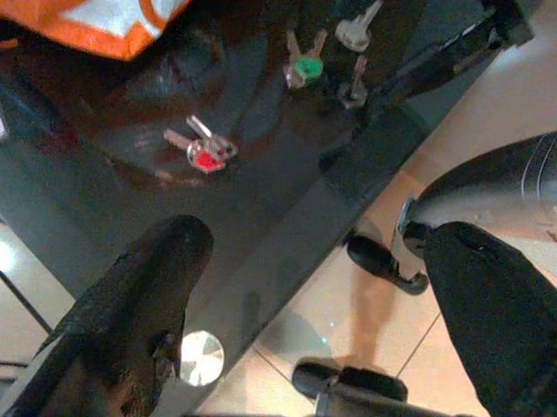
nearer the camera? the spot at pixel 191,149 or the spot at pixel 459,43
Answer:
the spot at pixel 459,43
Estimate depth: the spot at pixel 278,236.
Answer:
236 millimetres
nearer the camera? the spot at pixel 506,367 or the spot at pixel 341,38
Answer:
the spot at pixel 506,367
Say the depth of the spot at pixel 363,97.
Answer:
265 millimetres
distance from the spot at pixel 459,43 to the spot at pixel 278,236?
Answer:
157 millimetres
How far from the spot at pixel 363,97 is the spot at pixel 341,38?
Answer:
52 millimetres
